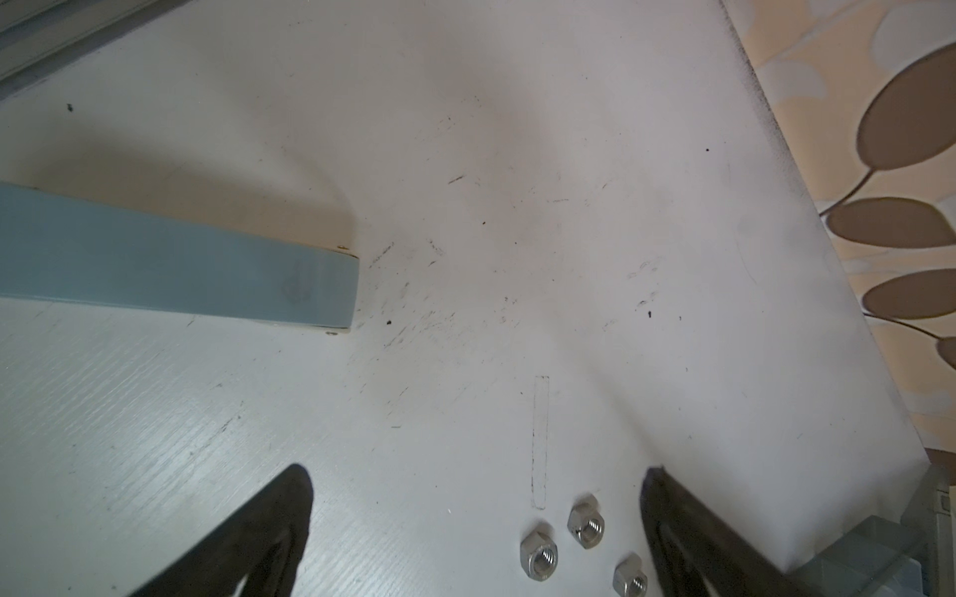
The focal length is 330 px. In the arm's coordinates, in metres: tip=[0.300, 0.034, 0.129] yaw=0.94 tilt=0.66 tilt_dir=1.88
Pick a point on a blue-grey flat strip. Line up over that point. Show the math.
Blue-grey flat strip: pixel (175, 262)
Spot straight below the gripper: (392, 397)
Error right in the picture ~ -0.089 m
Error up in the picture ~ 0.065 m
Picture right, in the arm's axes = (cos(yaw), sin(yaw)) = (cos(0.94), sin(0.94)) = (0.590, 0.808)
Picture up, in the arm's axes = (-sin(yaw), cos(yaw)) = (-0.808, 0.590)
Move = error right * picture right + error up * picture up = -0.089 * (0.590, 0.808) + 0.065 * (-0.808, 0.590) = (-0.105, -0.034) m
New position = tip + move = (0.300, 0.034) + (-0.105, -0.034) = (0.195, 0.000) m
Length of the move = sqrt((-0.105)**2 + (-0.034)**2) = 0.110 m
Lined up before the move (within 0.02 m)? 0.110 >= 0.02, so no
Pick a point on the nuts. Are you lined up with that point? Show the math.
Nuts: pixel (538, 554)
Spot straight below the gripper: (392, 397)
Error right in the picture ~ 0.103 m
Error up in the picture ~ -0.113 m
Picture right, in the arm's axes = (cos(yaw), sin(yaw)) = (cos(0.94), sin(0.94)) = (0.590, 0.808)
Picture up, in the arm's axes = (-sin(yaw), cos(yaw)) = (-0.808, 0.590)
Move = error right * picture right + error up * picture up = 0.103 * (0.590, 0.808) + (-0.113) * (-0.808, 0.590) = (0.152, 0.017) m
New position = tip + move = (0.300, 0.034) + (0.152, 0.017) = (0.452, 0.051) m
Length of the move = sqrt(0.152**2 + 0.017**2) = 0.153 m
Lined up (within 0.02 m)? 0.153 >= 0.02, so no
